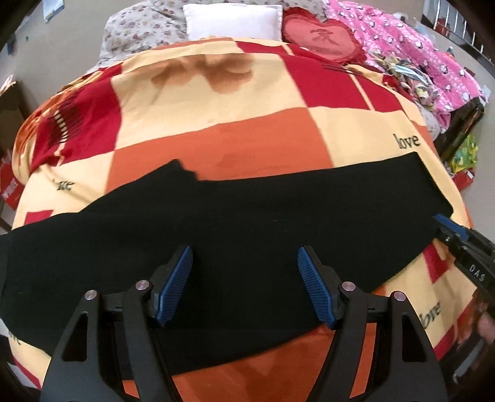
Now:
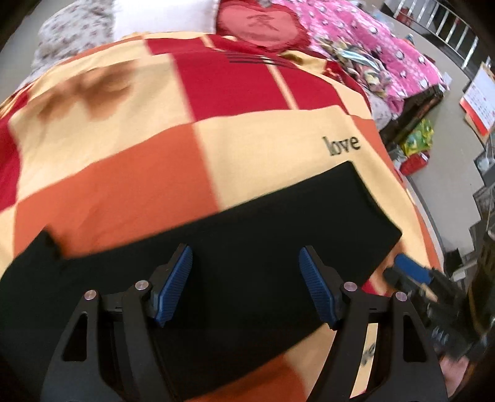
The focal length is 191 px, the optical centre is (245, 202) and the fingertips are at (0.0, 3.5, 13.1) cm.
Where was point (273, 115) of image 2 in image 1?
[360, 112]
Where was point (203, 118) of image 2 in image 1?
[314, 105]
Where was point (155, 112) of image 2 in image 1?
[275, 95]
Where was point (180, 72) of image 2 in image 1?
[289, 69]
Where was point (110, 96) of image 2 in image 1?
[232, 76]
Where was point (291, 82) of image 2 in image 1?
[367, 89]
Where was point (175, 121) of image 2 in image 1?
[294, 104]
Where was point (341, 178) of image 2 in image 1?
[409, 163]
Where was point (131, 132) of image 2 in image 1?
[255, 106]
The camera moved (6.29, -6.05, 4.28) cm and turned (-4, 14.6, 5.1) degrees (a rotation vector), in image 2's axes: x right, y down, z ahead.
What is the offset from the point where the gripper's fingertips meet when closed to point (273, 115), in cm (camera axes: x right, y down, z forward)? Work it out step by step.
Same point in image 1: (360, 112)
Lens distortion: too large to triangulate
Estimated depth ≈ 20.1 cm
Right of the camera ≈ 3.2 cm
Down from the camera ≈ -10.0 cm
Offset = (right, down, depth) - fingertips = (3.2, -10.0, 20.1) - (0.0, 3.5, 13.1) = (3.2, -13.5, 7.0) cm
Would closing now pinch that exact spot? no
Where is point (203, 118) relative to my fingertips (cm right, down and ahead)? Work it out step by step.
Same point in image 1: (314, 105)
Lens distortion: too large to triangulate
Estimated depth ≈ 17.5 cm
Right of the camera ≈ -4.2 cm
Down from the camera ≈ -8.5 cm
Offset = (right, down, depth) - fingertips = (-4.2, -8.5, 17.5) - (0.0, 3.5, 13.1) = (-4.2, -12.0, 4.4) cm
Would closing now pinch that exact spot? no
